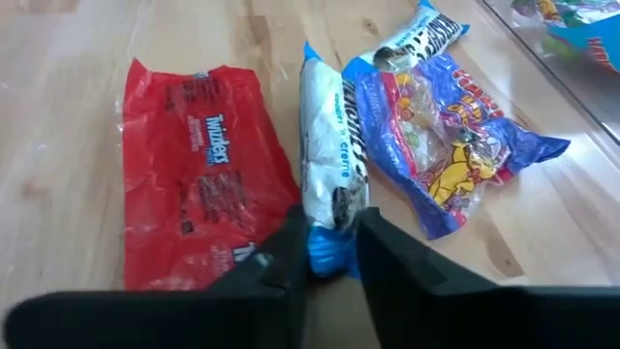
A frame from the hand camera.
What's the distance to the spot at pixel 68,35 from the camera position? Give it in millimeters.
149
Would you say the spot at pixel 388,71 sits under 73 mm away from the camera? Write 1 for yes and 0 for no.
0
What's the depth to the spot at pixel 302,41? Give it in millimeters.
158
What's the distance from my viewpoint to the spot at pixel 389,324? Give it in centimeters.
7.6
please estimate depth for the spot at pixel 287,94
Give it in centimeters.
13.5
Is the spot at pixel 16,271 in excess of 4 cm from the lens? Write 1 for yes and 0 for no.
1
